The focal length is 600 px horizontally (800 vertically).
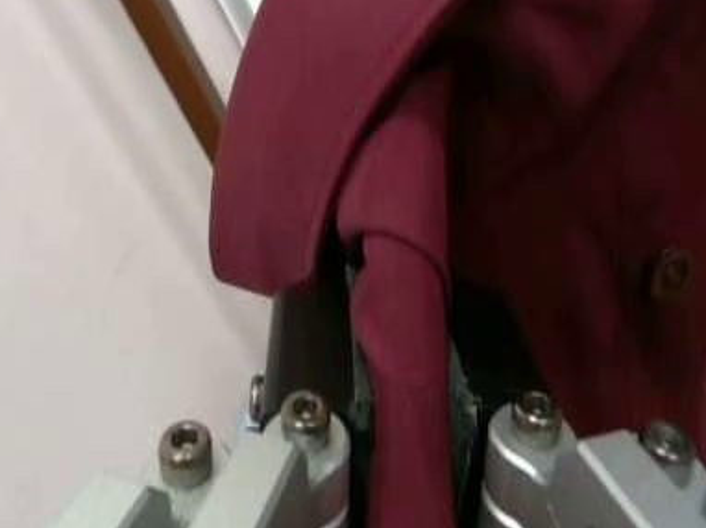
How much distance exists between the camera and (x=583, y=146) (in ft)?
0.484

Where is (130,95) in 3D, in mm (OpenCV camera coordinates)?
(-305, -173, 806)

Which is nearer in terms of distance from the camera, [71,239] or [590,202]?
[590,202]

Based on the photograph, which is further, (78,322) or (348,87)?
(78,322)

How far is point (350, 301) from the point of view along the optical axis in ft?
0.395

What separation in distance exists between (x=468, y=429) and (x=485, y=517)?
1.1cm

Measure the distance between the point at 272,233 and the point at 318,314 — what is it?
27 mm

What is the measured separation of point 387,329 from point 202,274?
31.01 inches

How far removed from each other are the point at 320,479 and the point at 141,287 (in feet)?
2.324

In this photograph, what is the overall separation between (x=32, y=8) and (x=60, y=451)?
0.394 meters

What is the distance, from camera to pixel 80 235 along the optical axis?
0.683 meters

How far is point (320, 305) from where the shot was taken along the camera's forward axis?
11.9 cm

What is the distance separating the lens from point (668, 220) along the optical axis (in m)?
0.154

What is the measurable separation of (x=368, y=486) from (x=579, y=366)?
8.5 cm

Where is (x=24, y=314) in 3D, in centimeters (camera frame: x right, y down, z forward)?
(-33.7, 3.9, 59.5)

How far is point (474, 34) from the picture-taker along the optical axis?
0.441 ft

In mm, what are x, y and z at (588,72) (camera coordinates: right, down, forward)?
(52, -32, 136)

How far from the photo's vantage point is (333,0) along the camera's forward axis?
12.3cm

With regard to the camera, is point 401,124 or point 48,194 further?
point 48,194

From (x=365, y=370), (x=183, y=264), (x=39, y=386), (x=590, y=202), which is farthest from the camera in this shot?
(x=183, y=264)

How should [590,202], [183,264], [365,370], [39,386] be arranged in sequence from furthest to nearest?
[183,264], [39,386], [590,202], [365,370]

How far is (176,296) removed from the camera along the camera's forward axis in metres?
0.802

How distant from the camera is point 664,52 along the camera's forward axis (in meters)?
0.141
